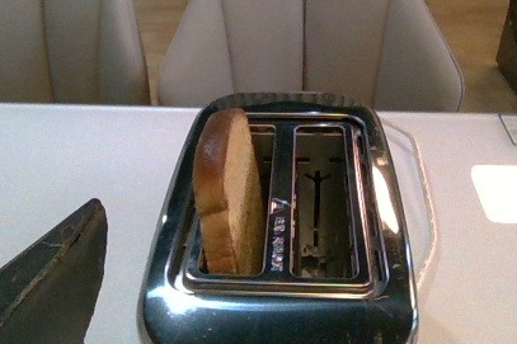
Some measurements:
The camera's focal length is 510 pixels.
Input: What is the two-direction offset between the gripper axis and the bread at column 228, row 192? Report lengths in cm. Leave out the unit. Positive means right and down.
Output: -3.4, 12.2
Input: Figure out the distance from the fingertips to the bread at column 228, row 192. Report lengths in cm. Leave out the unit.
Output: 20.1
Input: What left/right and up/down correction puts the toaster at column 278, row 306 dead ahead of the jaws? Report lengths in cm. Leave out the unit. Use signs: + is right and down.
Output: -0.5, 15.4
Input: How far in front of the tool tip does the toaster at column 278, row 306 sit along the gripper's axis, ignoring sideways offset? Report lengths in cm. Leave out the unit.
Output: 10.1
